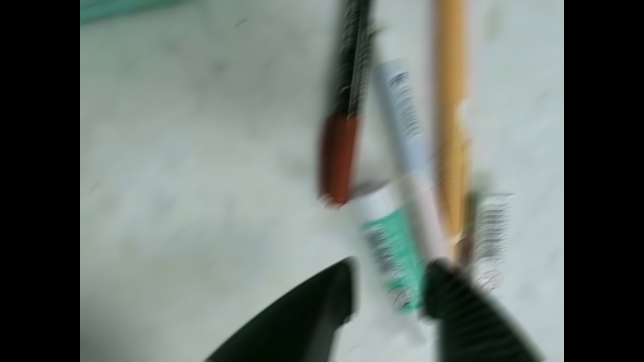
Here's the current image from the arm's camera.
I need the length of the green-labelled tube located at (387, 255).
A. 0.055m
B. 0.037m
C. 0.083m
C. 0.083m
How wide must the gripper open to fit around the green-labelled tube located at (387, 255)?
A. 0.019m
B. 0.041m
A. 0.019m
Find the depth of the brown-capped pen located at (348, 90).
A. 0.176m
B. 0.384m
A. 0.176m
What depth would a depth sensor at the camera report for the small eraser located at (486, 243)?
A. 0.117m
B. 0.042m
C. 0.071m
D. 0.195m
D. 0.195m
